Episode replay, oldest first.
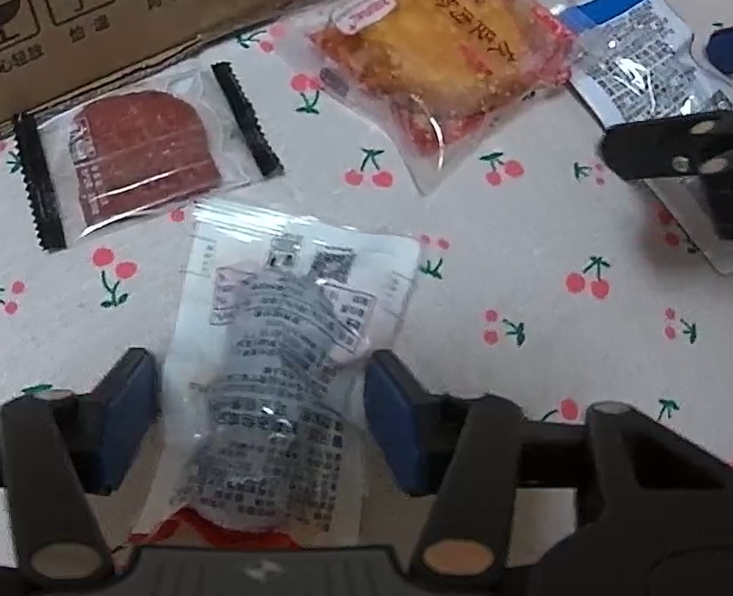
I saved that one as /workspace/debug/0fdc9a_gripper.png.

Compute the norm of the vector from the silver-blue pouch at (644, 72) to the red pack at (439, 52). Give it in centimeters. Roughly 8.6 cm.
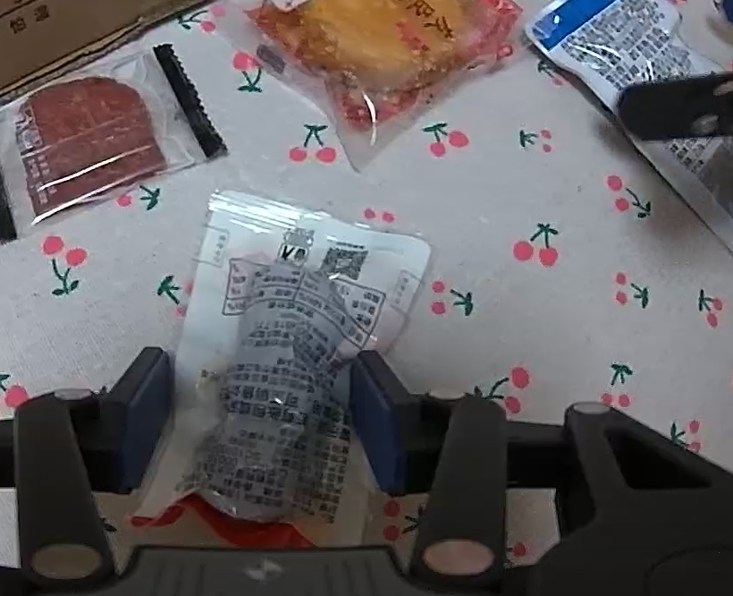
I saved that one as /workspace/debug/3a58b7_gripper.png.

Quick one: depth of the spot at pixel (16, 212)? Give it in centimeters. Roughly 17.0 cm.
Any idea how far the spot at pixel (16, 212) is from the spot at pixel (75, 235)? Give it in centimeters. Roughly 2.0 cm.
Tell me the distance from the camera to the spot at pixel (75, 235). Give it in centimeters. Roughly 17.2 cm.
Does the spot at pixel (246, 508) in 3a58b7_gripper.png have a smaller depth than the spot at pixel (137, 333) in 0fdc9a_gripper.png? Yes.
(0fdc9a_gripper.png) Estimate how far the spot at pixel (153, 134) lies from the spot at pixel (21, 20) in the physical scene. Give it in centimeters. Roughly 5.3 cm.
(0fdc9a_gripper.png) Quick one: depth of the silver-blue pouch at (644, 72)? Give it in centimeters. Roughly 21.9 cm.
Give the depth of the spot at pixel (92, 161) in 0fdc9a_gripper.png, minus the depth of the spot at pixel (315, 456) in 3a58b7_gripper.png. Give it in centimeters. 3.1 cm.
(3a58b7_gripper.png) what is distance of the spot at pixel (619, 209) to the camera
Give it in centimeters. Roughly 20.5 cm.
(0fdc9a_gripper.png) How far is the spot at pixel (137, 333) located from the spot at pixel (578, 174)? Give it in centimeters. Roughly 14.4 cm.
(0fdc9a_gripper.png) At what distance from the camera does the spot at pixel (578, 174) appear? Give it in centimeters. Roughly 20.7 cm.
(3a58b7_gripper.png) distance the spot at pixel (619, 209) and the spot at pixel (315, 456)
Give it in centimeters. Roughly 12.7 cm.
